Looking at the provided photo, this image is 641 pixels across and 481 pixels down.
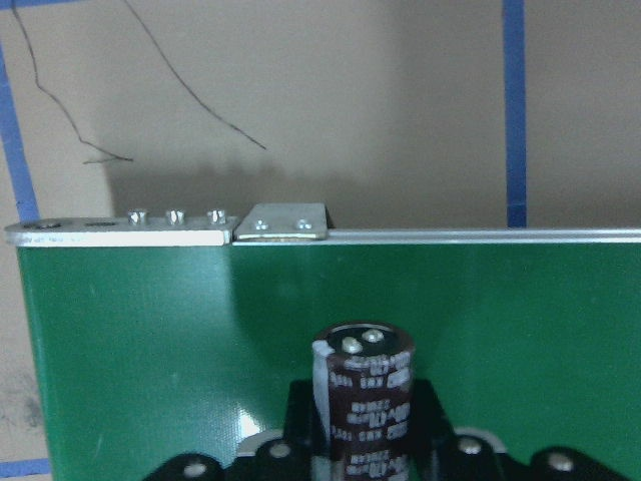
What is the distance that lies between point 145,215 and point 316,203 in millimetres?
85

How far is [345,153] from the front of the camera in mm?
229

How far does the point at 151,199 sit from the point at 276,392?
11.8 centimetres

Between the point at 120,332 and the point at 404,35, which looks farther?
the point at 404,35

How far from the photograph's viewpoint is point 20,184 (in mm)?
231

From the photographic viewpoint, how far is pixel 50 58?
219 millimetres

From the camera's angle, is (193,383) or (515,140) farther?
(515,140)

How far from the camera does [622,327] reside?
0.568ft

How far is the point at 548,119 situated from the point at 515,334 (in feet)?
0.373

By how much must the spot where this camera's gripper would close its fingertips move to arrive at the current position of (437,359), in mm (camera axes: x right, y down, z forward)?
(31, -13, 15)

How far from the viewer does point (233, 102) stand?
8.80 inches

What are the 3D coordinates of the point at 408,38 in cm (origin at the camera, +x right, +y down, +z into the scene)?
(3.9, -9.5, 21.8)

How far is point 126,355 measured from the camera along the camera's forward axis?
17.4 centimetres

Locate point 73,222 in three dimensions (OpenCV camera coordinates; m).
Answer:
(-0.095, -0.006, 0.175)

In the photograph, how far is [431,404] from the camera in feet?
0.455

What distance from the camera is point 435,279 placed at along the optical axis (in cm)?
16.9

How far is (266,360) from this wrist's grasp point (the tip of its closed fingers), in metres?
0.039

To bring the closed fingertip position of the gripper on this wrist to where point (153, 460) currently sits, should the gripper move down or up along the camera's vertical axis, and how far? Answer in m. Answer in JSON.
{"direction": "down", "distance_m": 0.029}

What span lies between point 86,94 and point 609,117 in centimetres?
25.4

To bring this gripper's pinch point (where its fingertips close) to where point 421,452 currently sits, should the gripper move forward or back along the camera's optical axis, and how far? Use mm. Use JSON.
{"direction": "back", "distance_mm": 27}

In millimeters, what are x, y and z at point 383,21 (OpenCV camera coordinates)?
(27, -102, 216)

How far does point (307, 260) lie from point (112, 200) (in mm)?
123

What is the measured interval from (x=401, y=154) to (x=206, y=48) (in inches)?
4.16

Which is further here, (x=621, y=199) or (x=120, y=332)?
(x=621, y=199)

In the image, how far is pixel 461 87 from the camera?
0.223m
